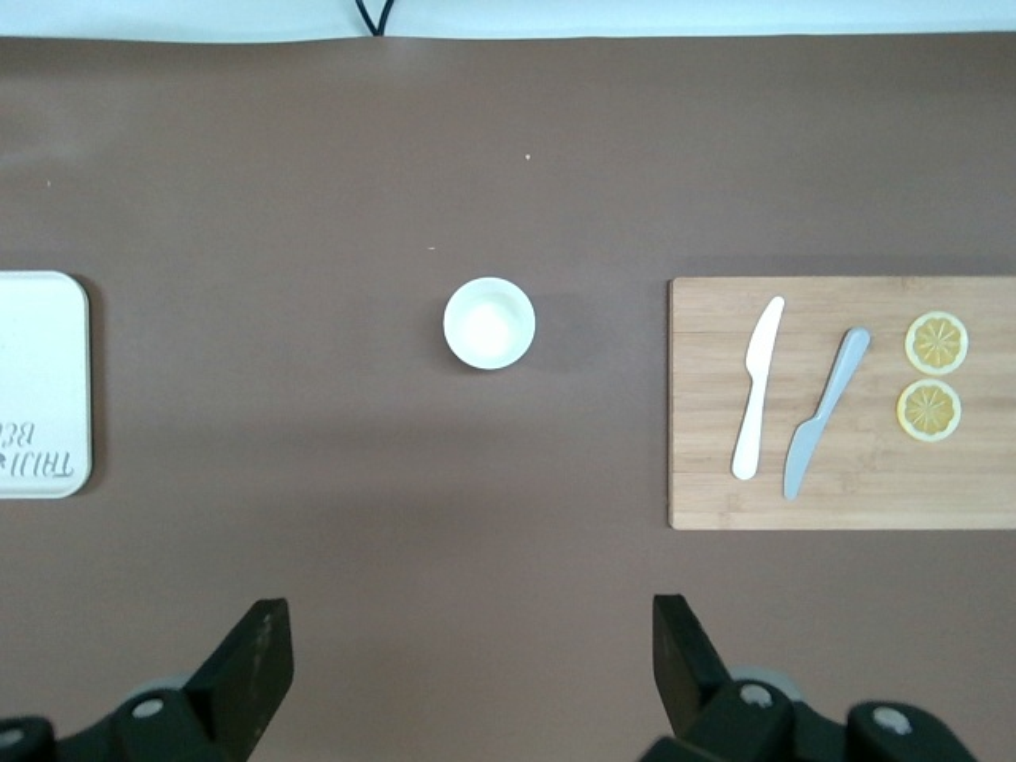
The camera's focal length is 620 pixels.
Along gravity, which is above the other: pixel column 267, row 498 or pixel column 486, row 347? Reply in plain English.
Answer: The one that's higher is pixel column 486, row 347.
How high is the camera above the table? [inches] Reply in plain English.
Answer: The lens's height over the table is 23.3 inches.
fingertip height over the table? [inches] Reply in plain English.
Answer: To bring its tips level with the table, the hand must descend 16.9 inches.
